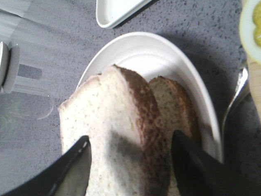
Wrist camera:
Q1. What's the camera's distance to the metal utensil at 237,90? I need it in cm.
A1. 11.9 cm

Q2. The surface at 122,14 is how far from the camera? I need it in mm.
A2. 218 mm

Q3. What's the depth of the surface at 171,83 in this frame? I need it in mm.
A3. 143 mm

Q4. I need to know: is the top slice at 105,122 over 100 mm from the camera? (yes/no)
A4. Yes

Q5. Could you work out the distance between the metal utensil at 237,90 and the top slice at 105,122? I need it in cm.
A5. 8.1 cm

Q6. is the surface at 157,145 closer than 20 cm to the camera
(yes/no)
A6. Yes

